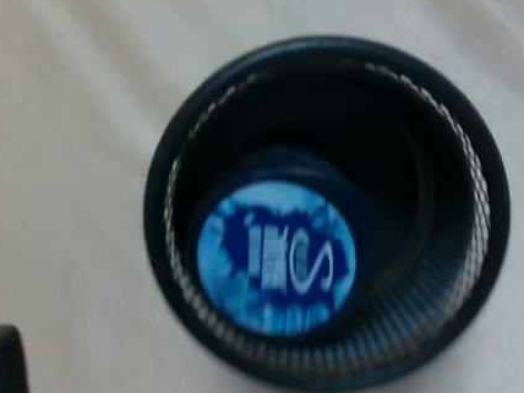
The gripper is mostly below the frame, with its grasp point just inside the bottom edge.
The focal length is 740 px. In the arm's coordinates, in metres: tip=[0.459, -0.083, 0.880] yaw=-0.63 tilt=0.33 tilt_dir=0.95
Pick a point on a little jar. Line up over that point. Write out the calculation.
Little jar: at (274, 256)
Spot straight below the gripper: (302, 292)
Offset right in the picture ~ -0.006 m
Offset up in the picture ~ 0.009 m
Picture right, in the arm's axes = (cos(yaw), sin(yaw)) = (cos(-0.63), sin(-0.63)) = (0.808, -0.589)
Picture up, in the arm's axes = (-sin(yaw), cos(yaw)) = (0.589, 0.808)
Move = offset right * picture right + offset up * picture up = -0.006 * (0.808, -0.589) + 0.009 * (0.589, 0.808) = (0.000, 0.011) m
Target = tip + move = (0.459, -0.083) + (0.000, 0.011) = (0.459, -0.072) m
Length of the move = sqrt(0.000**2 + 0.011**2) = 0.011 m
Lined up to begin with (within 0.02 m)? 0.011 < 0.02, so yes
